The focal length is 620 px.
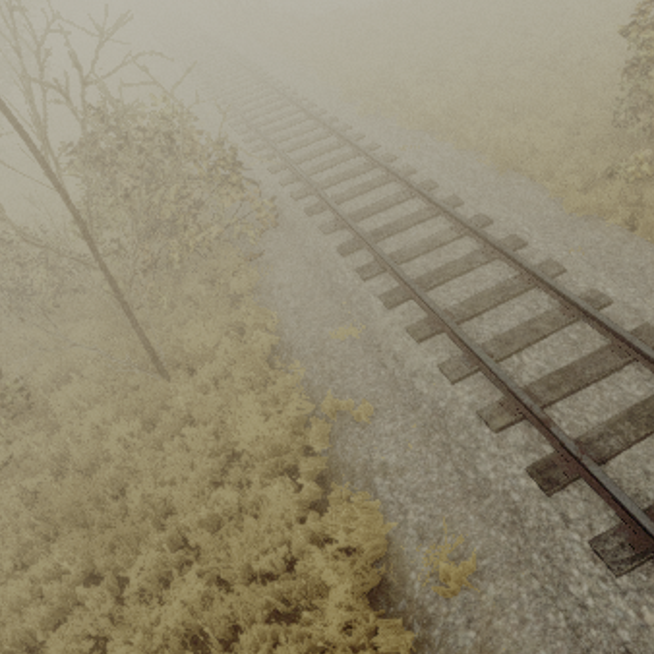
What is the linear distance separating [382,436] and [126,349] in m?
5.39

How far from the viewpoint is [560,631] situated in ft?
16.6

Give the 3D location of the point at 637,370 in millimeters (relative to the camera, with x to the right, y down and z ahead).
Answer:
(3656, 509, 6823)

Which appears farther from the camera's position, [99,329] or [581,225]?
[99,329]

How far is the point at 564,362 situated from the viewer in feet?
24.0

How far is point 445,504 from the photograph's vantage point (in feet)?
21.2

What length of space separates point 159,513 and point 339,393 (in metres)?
2.78

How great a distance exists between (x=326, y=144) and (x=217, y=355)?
7804 mm

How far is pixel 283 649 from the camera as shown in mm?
6015

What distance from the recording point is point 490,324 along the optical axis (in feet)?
27.4

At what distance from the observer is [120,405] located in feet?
33.1

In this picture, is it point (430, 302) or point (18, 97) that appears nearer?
point (430, 302)

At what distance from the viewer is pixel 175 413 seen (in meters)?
9.53

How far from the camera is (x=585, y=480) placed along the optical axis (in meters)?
5.87

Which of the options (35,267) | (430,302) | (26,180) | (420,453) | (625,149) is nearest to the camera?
(420,453)

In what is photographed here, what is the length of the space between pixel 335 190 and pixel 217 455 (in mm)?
6717

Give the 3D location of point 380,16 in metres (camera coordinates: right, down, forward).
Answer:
(2.58, -14.12, 28.36)

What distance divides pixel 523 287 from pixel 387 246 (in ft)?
9.66

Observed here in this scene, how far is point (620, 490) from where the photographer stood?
215 inches

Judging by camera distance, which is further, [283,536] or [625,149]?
[625,149]

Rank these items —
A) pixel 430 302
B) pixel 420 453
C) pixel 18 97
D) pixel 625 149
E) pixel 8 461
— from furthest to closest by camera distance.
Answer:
pixel 18 97
pixel 625 149
pixel 8 461
pixel 430 302
pixel 420 453

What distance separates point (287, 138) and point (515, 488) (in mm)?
13082

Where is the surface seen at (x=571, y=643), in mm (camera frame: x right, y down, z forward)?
(2078, 2677, 4948)
